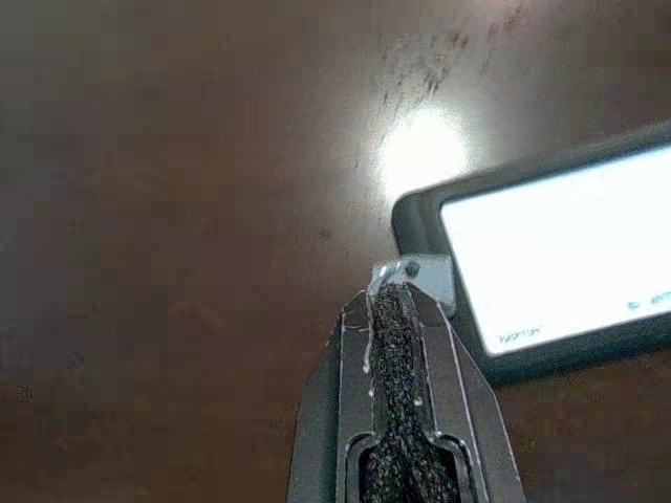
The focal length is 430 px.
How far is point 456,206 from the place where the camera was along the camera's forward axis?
0.434 ft

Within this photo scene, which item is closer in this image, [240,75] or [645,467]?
[645,467]

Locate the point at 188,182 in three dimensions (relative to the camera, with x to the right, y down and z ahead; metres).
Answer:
(-0.055, -0.025, 0.157)

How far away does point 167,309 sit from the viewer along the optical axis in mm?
146

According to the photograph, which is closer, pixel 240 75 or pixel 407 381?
pixel 407 381

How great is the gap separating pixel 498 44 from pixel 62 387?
193mm

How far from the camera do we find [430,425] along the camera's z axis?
0.06m

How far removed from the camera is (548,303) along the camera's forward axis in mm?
116

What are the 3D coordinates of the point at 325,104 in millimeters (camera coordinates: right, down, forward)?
(-5, -54, 158)

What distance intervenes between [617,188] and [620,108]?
0.101 feet

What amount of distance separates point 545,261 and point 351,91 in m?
0.09

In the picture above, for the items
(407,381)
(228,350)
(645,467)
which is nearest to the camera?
(407,381)

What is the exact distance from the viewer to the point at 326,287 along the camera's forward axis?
13.9 cm

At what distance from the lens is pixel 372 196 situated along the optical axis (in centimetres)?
14.5

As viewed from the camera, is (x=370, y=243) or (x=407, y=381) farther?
(x=370, y=243)

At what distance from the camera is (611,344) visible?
0.11m

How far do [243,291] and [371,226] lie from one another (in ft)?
0.16

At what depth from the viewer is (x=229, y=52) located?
0.554ft

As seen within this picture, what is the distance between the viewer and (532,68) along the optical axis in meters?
0.15

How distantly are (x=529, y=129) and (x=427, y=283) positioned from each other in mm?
65

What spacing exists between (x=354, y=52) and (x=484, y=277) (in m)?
0.10

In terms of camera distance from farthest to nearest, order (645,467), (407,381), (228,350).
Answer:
1. (228,350)
2. (645,467)
3. (407,381)

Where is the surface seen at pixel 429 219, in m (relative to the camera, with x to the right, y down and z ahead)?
(0.028, -0.010, 0.133)
